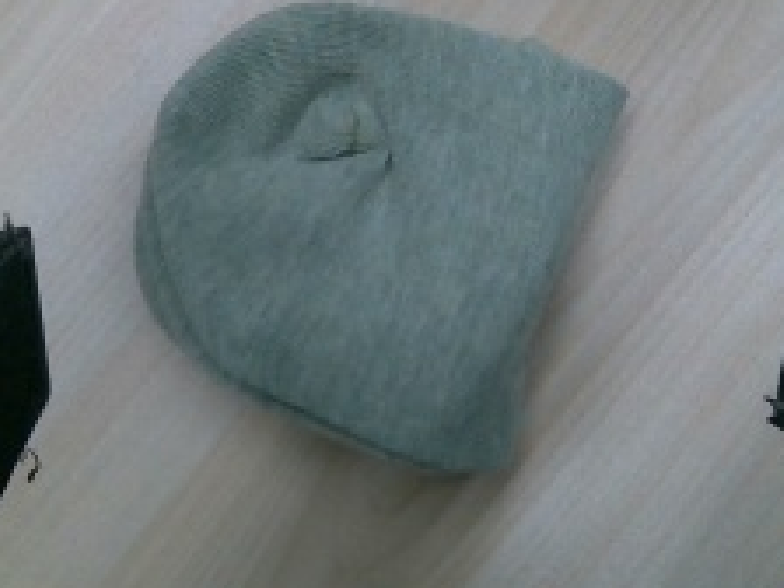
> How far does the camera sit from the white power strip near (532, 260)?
Not in the image
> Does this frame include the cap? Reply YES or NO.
YES
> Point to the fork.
Can't see any fork
